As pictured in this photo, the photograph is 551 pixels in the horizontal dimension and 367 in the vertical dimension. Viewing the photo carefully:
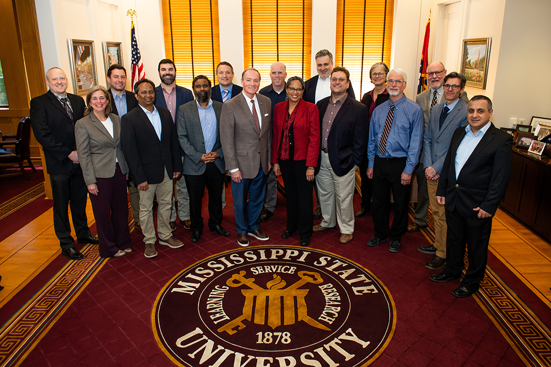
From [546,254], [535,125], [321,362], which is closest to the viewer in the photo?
[321,362]

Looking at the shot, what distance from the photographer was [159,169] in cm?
425

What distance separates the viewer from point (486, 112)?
3.20m

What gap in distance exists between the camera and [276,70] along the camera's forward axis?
5094 millimetres

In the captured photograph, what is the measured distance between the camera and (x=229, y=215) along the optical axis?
560cm

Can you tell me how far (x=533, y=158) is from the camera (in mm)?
4914

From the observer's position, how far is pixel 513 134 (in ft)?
18.6

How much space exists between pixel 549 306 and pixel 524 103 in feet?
11.8

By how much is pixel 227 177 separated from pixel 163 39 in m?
3.38

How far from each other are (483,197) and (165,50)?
692 cm

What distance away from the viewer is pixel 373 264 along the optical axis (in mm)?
4145

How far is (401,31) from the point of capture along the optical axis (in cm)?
757

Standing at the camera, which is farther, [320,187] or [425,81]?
[425,81]

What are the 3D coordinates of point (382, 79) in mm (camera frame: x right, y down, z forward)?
(1409, -1376, 4832)

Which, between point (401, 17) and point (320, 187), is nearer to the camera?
point (320, 187)

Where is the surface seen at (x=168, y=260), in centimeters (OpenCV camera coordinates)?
(-125, 90, 428)

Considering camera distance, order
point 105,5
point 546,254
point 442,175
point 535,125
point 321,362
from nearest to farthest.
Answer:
1. point 321,362
2. point 442,175
3. point 546,254
4. point 535,125
5. point 105,5

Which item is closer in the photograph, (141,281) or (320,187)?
(141,281)

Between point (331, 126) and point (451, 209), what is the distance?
159 centimetres

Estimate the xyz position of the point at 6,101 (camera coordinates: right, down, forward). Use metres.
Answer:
(-6.67, -2.04, 9.09)

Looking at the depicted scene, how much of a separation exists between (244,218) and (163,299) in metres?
1.48

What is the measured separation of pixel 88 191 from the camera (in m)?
4.14

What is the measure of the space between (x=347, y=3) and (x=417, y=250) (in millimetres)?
5540
